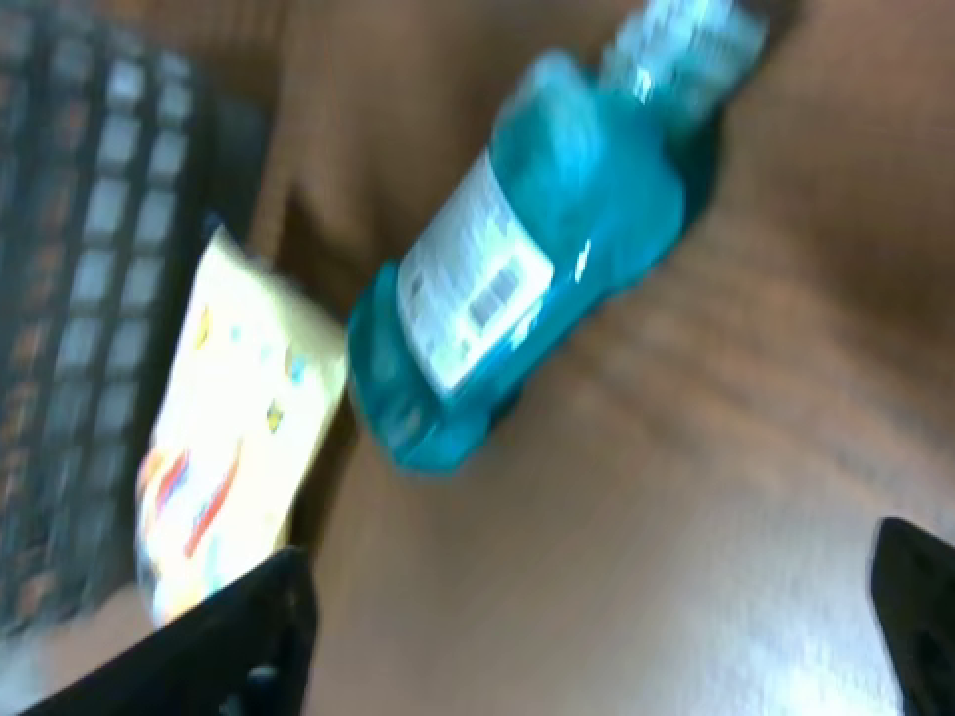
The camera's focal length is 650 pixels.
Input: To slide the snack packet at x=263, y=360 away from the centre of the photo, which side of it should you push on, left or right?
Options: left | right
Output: right
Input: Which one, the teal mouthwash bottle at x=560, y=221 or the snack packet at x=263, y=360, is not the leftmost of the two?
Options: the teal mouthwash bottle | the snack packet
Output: the teal mouthwash bottle
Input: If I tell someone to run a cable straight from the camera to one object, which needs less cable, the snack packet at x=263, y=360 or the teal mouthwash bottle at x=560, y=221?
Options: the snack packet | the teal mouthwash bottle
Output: the teal mouthwash bottle
